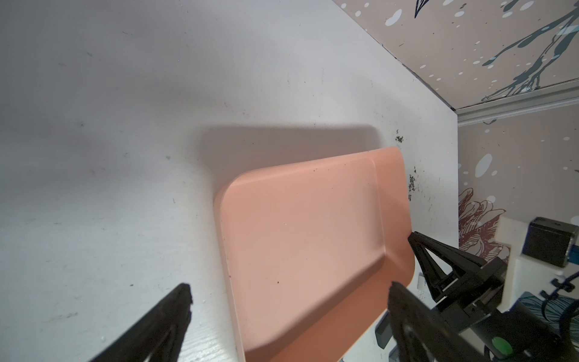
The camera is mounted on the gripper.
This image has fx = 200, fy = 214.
How far must the jaws travel forward to reach the level of the salmon-pink storage box seen at (x=314, y=229)?
Around 5.0 inches forward.

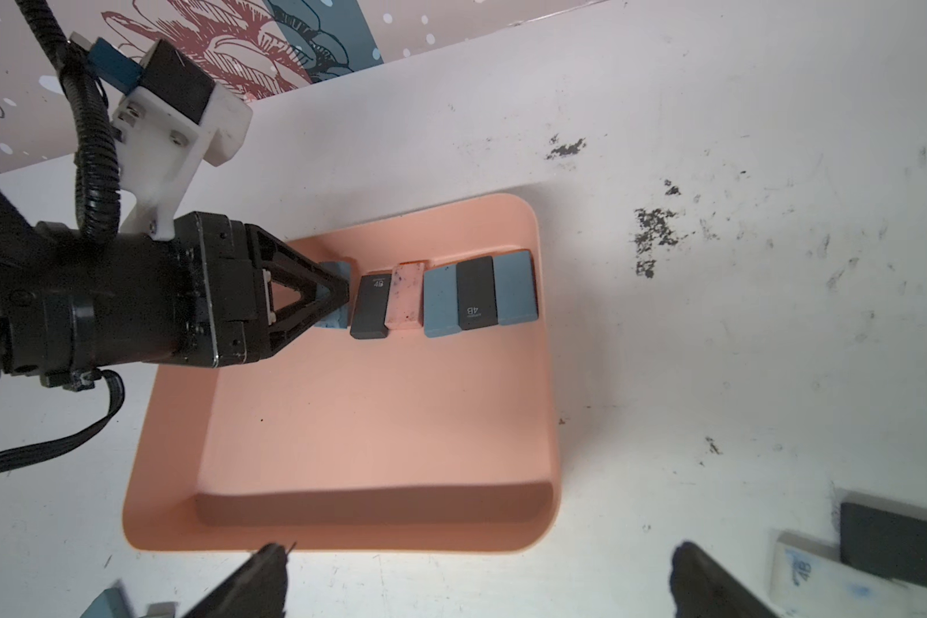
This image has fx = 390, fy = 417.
How far must the jaws travel forward to reach the level of the salmon-pink storage box seen at (x=387, y=443)?
Around 5.3 inches forward.

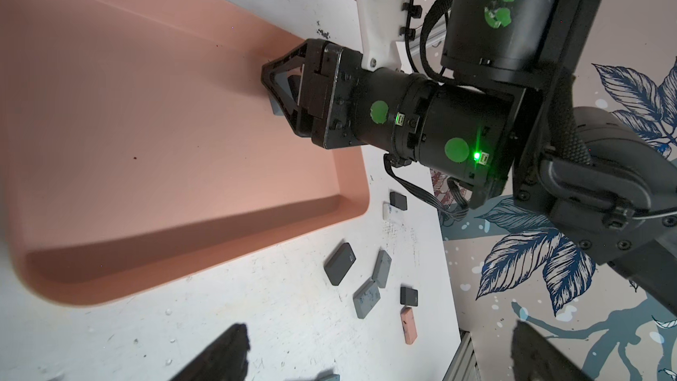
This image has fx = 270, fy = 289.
How far must the jaws travel forward to reach the level of the pink speckled eraser seen at (x=407, y=316)?
Around 9.1 inches forward.

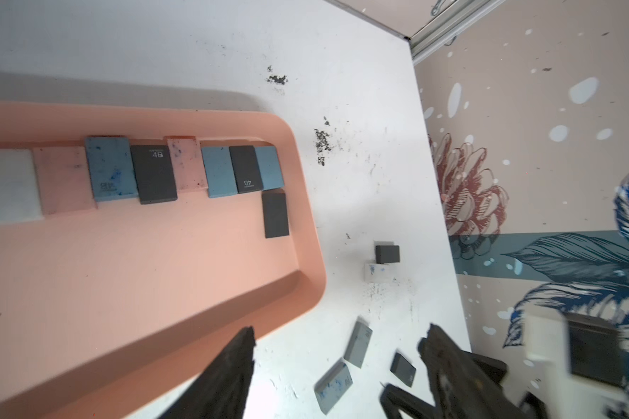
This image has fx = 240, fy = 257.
How far must the jaws travel forward to reach the level of the dark eraser seen at (x=275, y=214)?
Around 6.4 inches forward.

